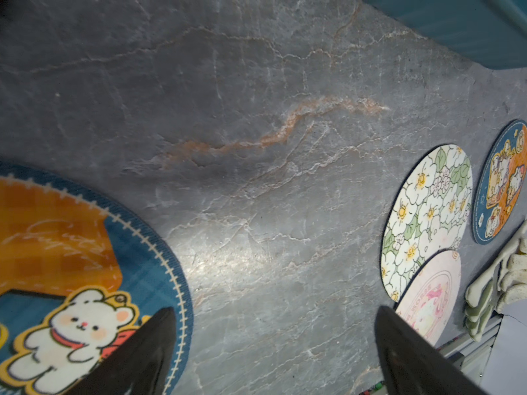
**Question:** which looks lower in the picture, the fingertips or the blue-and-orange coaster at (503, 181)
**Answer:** the fingertips

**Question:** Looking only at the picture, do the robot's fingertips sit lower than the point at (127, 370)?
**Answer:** no

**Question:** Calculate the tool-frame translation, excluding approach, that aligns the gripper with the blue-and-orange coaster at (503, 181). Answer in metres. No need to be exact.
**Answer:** right by 0.35; down by 0.04

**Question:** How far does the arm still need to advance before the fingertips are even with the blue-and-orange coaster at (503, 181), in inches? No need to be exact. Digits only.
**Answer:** 10

